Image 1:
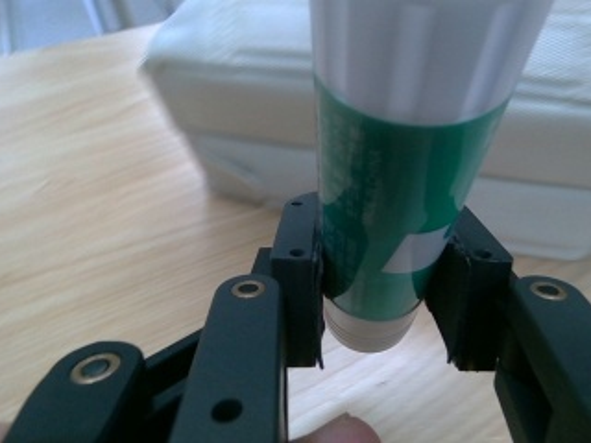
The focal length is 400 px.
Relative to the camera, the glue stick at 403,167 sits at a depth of 54 mm.
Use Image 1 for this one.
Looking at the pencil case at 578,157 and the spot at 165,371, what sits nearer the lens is the spot at 165,371.
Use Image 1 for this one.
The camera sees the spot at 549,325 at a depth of 60 mm.
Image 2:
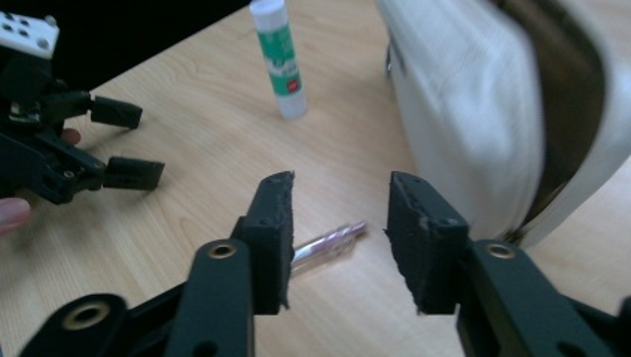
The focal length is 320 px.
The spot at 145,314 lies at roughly 62 mm from the camera.
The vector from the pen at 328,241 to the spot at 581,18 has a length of 160 mm.
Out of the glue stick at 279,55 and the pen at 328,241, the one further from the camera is the glue stick.
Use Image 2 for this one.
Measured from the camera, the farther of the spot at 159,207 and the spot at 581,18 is the spot at 159,207.
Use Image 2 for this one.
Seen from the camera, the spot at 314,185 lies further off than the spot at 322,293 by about 51 mm.
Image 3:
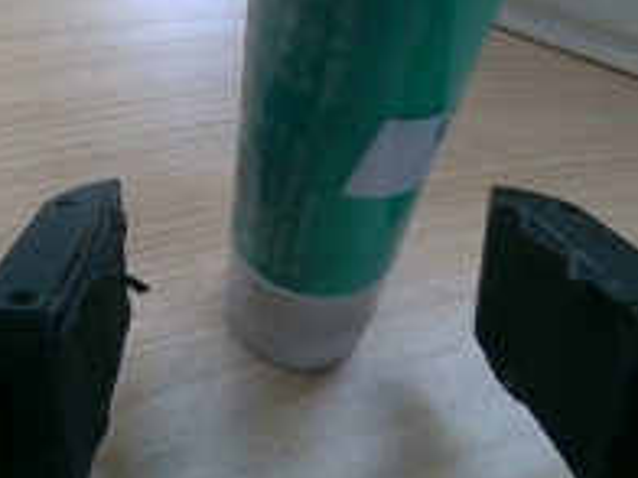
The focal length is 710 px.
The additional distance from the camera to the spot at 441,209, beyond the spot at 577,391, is 63 mm.
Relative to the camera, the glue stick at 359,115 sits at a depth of 72 mm.
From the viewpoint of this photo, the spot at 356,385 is 120 mm away.
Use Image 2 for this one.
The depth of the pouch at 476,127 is 120 mm.
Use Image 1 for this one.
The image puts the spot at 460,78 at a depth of 42 mm.
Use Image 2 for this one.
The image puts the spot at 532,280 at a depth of 60 mm.
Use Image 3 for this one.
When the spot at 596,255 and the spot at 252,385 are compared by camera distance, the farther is the spot at 252,385.
